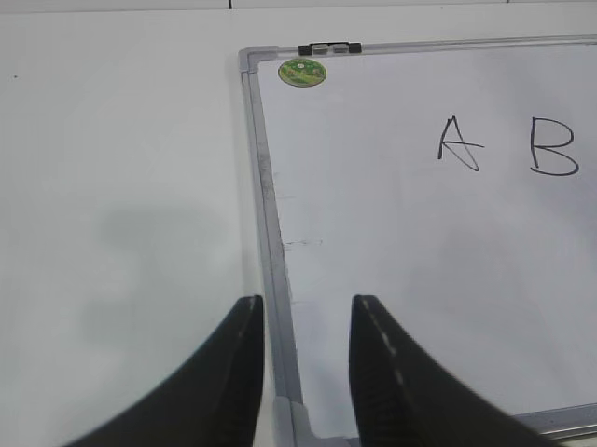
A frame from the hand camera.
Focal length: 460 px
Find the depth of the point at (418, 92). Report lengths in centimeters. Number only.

51.1

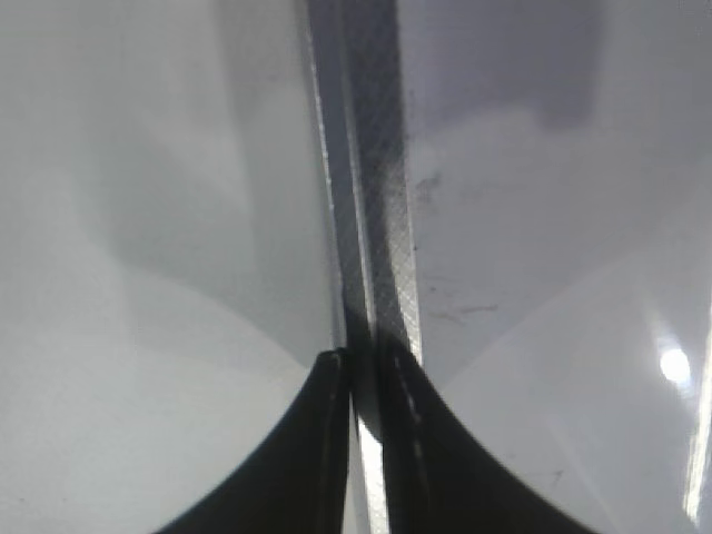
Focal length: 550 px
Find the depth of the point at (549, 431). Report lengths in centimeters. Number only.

14.1

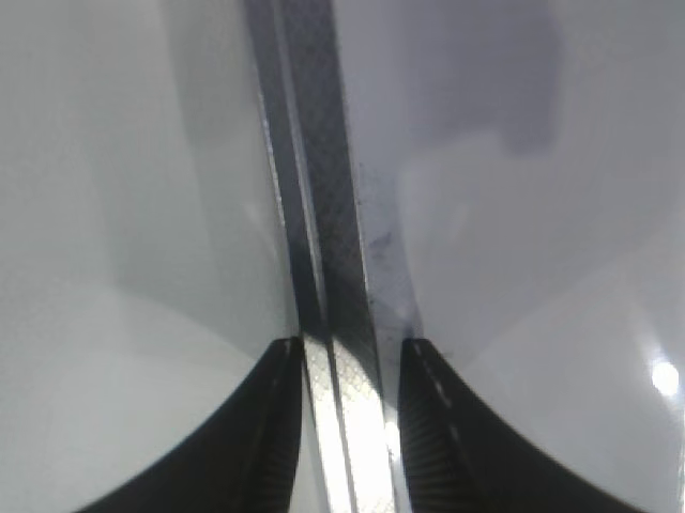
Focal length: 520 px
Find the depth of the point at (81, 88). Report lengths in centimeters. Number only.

10.5

